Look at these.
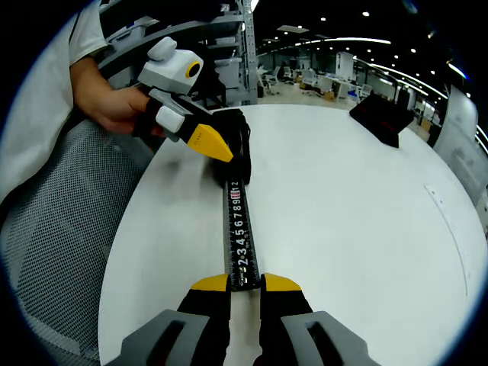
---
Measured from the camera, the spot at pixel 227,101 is 97.1 cm away.
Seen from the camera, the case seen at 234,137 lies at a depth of 18.6 cm.
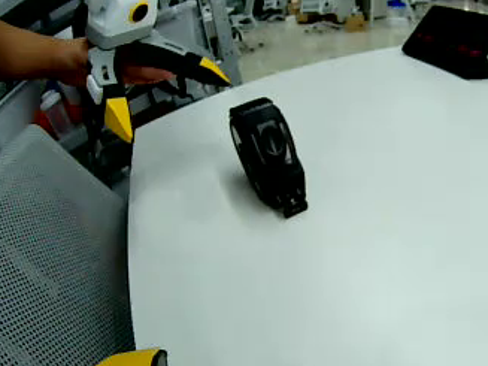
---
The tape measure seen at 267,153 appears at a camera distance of 26.9 cm.
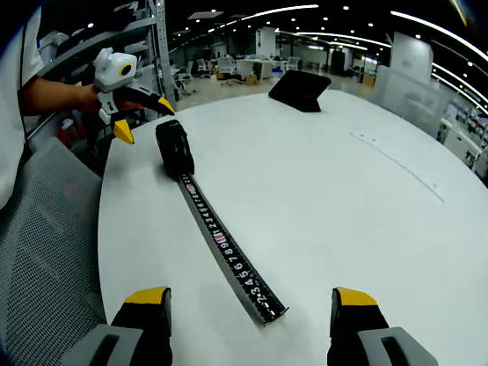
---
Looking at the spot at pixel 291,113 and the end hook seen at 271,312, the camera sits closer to the end hook seen at 271,312.
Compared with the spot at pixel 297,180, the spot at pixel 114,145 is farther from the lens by 17.2 cm.
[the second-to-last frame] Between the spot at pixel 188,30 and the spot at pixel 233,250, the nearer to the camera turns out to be the spot at pixel 233,250.
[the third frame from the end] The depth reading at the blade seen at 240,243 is 13.2 cm.
